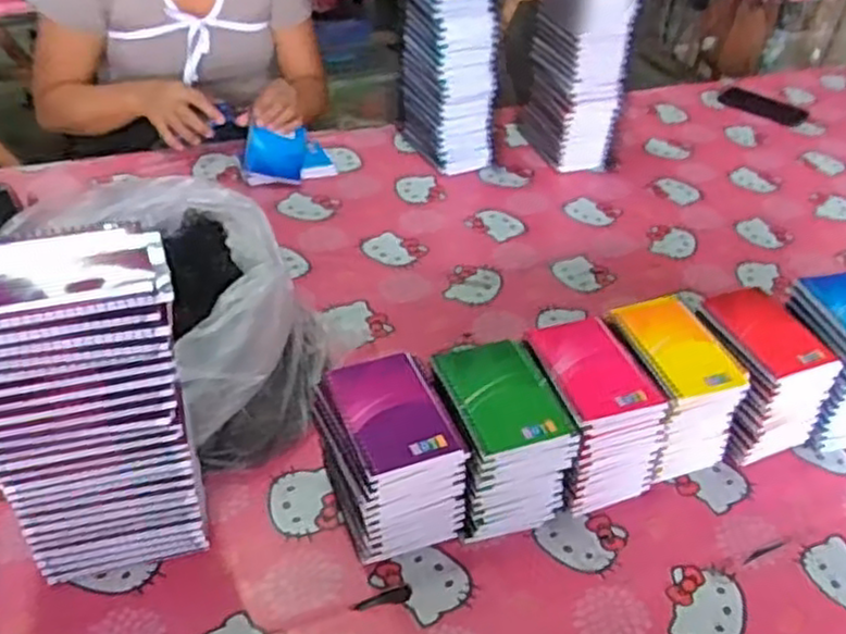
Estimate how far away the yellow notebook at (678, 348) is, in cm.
77.3
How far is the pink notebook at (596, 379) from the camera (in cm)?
73.7
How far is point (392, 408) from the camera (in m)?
0.671
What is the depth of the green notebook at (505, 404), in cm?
70.2
